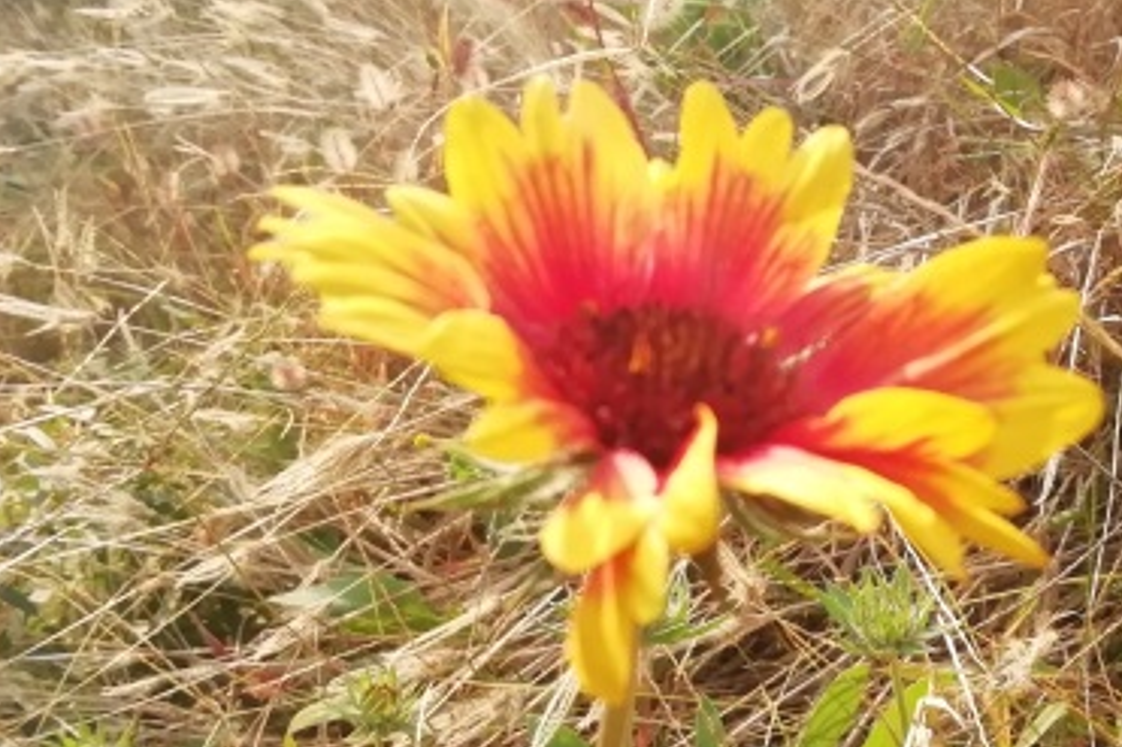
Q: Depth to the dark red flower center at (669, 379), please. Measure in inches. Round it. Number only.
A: 7
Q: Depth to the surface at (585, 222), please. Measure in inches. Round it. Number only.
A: 8
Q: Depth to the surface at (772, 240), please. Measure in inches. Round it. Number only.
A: 8
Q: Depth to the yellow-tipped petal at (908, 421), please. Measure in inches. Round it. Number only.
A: 7
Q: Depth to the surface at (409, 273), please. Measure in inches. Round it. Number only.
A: 7
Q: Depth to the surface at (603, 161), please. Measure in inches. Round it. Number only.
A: 8
